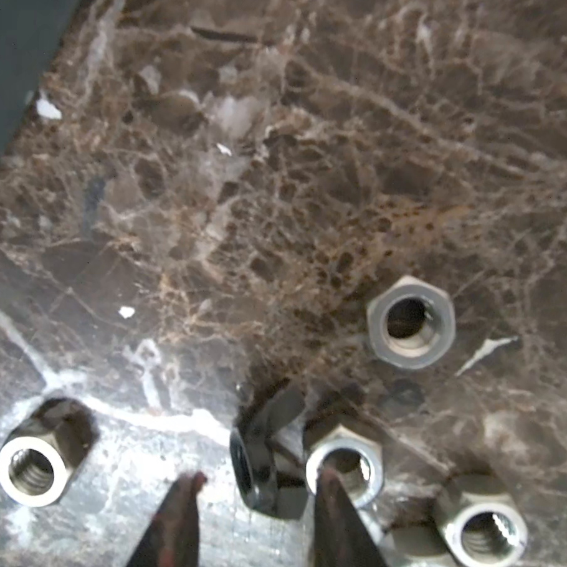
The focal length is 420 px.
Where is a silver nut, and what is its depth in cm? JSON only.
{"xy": [412, 312], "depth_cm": 11.5}
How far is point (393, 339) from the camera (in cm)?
11.7
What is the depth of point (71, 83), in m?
0.12
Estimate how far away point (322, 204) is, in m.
0.11
